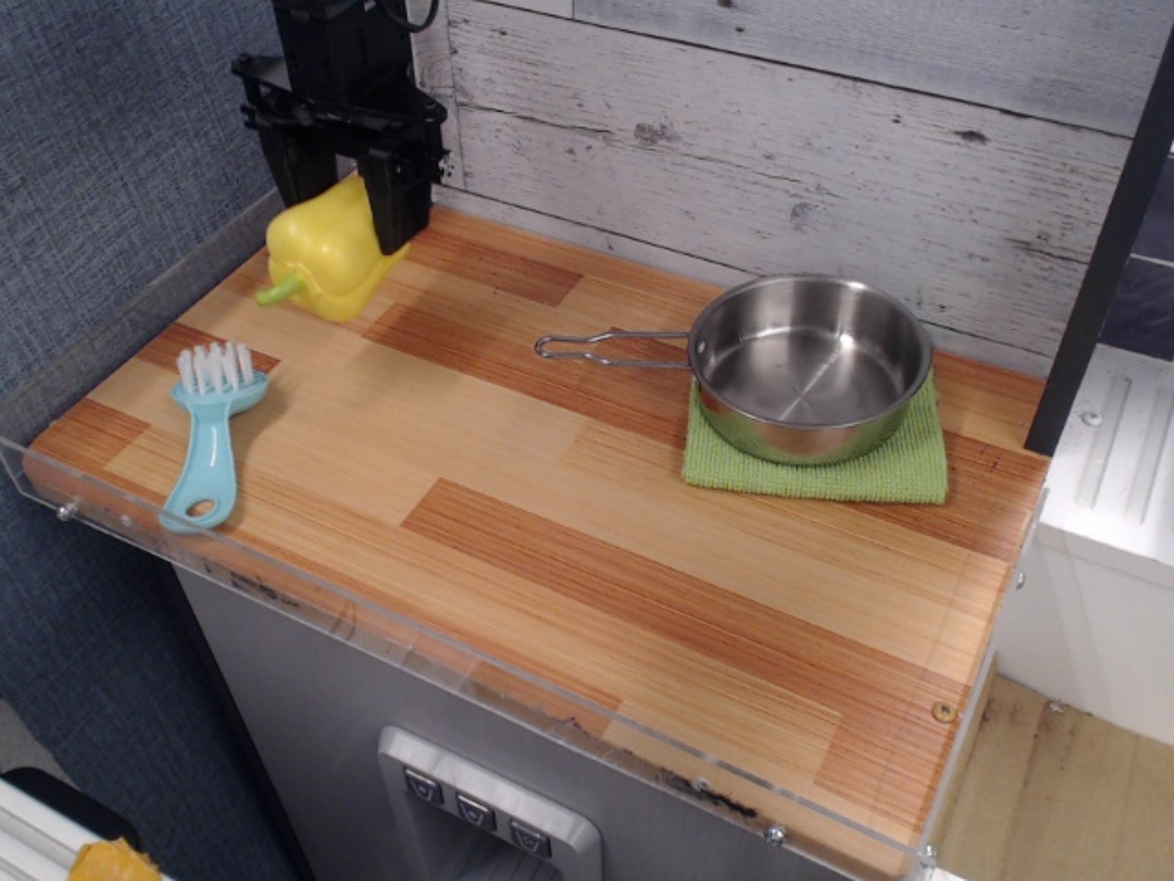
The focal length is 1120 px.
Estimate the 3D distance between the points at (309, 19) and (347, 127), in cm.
5.2
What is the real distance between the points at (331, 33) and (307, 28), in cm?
1.1
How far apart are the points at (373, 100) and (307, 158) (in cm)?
6.0
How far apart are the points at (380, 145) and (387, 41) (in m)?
0.042
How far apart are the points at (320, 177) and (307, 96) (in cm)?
5.5
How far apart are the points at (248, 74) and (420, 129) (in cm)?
7.6
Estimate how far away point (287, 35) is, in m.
0.422
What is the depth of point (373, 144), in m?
0.445
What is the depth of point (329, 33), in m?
0.411
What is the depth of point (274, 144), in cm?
46.0
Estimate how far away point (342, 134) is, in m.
0.451
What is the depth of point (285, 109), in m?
0.459
